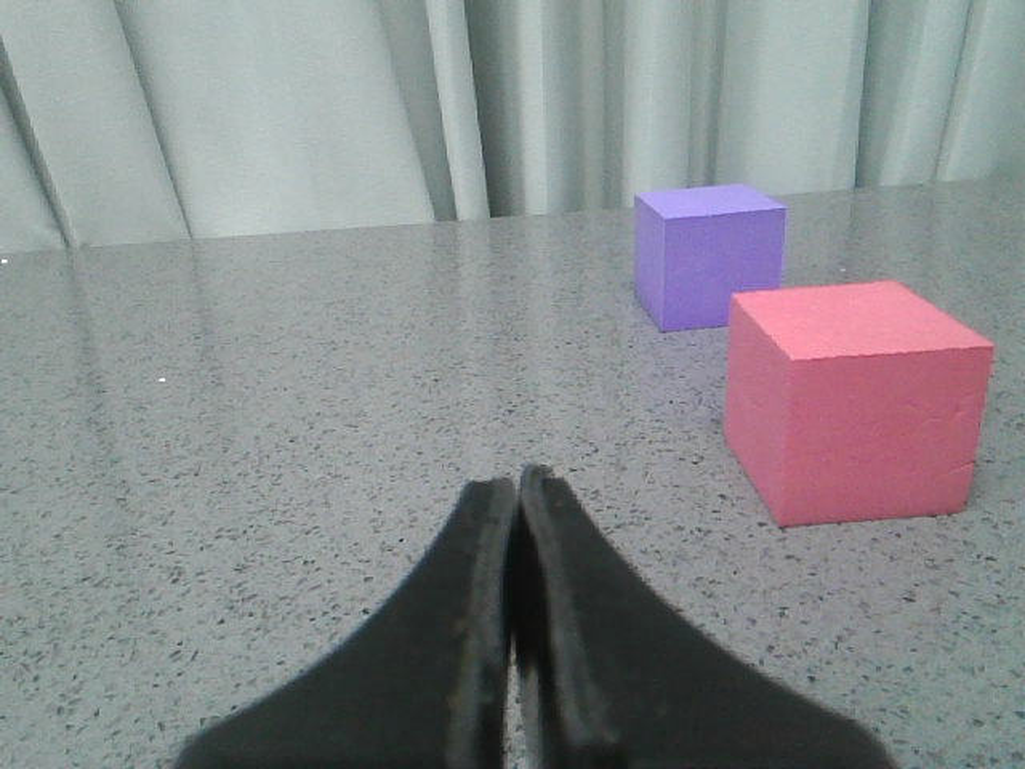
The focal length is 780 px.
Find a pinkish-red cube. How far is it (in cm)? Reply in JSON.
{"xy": [852, 401], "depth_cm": 23.4}
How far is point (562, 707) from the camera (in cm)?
6.8
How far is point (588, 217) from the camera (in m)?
0.632
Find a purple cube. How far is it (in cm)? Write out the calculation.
Location: (708, 252)
Edge pixels: (635, 257), (783, 257)
Span in pixels = 783 − 635 = 148 px
Physical span ≈ 7.9 cm
Distance = focal length × physical span ÷ span in pixels = 780 × 7.9 ÷ 148 = 41.6 cm
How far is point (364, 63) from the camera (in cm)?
58.7
